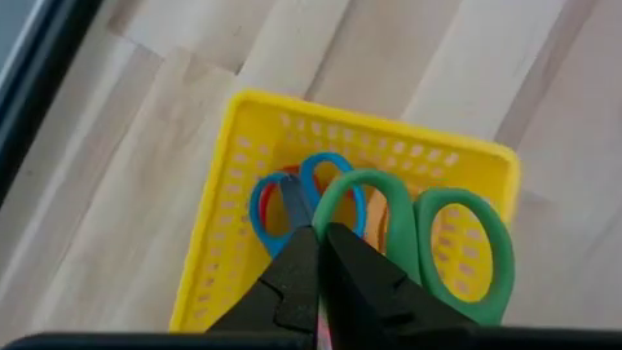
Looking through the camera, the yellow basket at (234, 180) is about 18.4cm away.
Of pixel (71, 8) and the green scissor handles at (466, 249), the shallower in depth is the green scissor handles at (466, 249).
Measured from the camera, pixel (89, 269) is 23.5cm away.
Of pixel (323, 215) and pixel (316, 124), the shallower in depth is pixel (323, 215).
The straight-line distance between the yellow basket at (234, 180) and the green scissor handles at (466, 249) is 10.5cm.
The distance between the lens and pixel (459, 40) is 21.9cm.
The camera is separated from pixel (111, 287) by 23.3cm.
